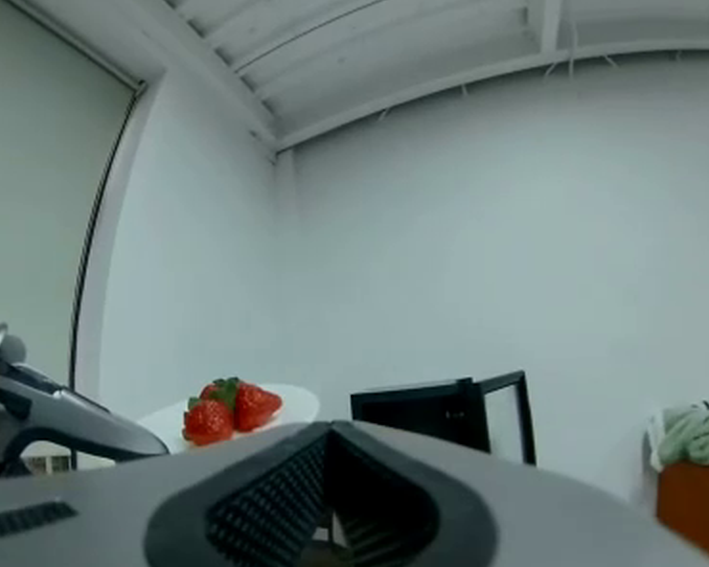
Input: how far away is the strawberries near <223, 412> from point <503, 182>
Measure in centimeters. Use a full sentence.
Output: The direct distance between point <503, 182> and the strawberries near <223, 412> works out to 180 centimetres.
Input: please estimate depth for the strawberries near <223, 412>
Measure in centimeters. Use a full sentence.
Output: The distance from the camera to the strawberries near <223, 412> is 19 centimetres.
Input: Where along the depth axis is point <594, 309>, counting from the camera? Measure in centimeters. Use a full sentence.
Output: In camera coordinates, point <594, 309> has a depth of 124 centimetres.
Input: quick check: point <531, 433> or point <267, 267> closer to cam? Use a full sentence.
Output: Comparing point <531, 433> with point <267, 267>, the nearer to the camera is point <531, 433>.
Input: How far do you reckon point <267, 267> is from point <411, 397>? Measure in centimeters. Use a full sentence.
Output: The distance of point <267, 267> from point <411, 397> is about 121 centimetres.
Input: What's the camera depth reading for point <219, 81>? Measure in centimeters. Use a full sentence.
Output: In this image, the depth of point <219, 81> is roughly 142 centimetres.
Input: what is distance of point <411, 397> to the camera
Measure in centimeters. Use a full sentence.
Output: The camera sees point <411, 397> at a depth of 89 centimetres.
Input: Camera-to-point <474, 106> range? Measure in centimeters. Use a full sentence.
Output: The z-distance from the camera to point <474, 106> is 173 centimetres.
